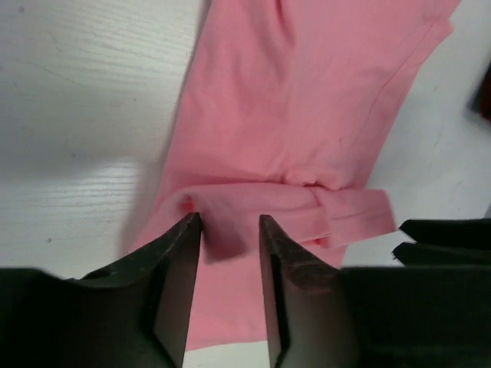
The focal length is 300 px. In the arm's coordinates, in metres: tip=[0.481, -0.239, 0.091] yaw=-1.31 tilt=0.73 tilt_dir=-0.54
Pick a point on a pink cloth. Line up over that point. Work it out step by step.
Pink cloth: at (291, 115)
Spot straight below the gripper: (199, 196)
Gap right in the image ≈ 0.091 m
Gap up in the image ≈ 0.034 m
Image right, in the arm's axes = (cos(yaw), sin(yaw)) = (cos(-1.31), sin(-1.31)) = (0.258, -0.966)
Image up, in the arm's axes = (-sin(yaw), cos(yaw)) = (0.966, 0.258)
Move = gap right × image right + gap up × image up = 0.091 × (0.258, -0.966) + 0.034 × (0.966, 0.258) = (0.056, -0.079) m
Goal = tip + move = (0.481, -0.239) + (0.056, -0.079) = (0.537, -0.318) m
Length of the move = √(0.056² + (-0.079)²) = 0.097 m
Lined up before the move (within 0.02 m)? 0.097 ≥ 0.02, so no
